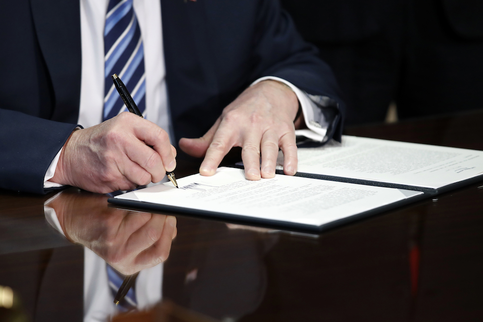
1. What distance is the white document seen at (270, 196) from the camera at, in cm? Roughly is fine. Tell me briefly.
Close to 75 cm.
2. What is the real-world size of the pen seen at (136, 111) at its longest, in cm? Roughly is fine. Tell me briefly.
15 cm, roughly.
